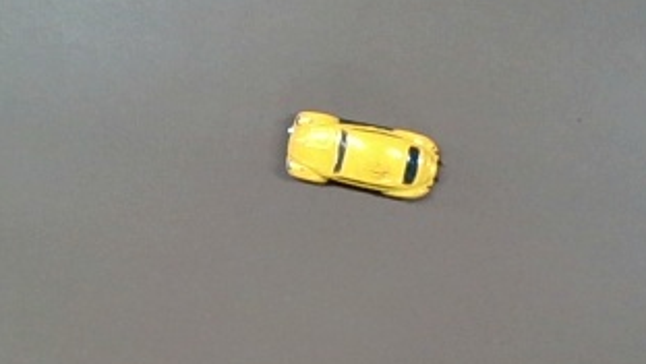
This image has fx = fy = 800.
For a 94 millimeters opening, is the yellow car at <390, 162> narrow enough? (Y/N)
Y.
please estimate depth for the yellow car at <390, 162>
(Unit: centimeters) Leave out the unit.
54.8
